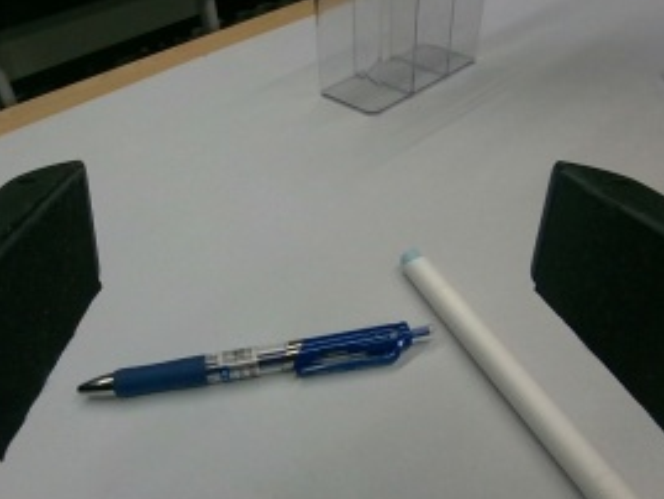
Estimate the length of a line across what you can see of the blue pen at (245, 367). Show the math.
True size ≈ 14.0 cm
Opposite edges: (92, 392), (419, 339)
Size in the image = √((419 - 92)² + (392 - 339)²) = 331 px
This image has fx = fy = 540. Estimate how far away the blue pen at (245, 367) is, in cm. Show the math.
Distance from the camera = focal length · true size / size in the image = 540 · 14.0 / 331 = 22.8 cm
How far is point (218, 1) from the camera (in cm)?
264.2
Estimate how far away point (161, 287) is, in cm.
27.6
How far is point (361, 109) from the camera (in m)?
0.401
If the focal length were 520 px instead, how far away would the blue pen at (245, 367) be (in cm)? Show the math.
Distance from the camera = focal length · true size / size in the image = 520 · 14.0 / 331 = 22.0 cm
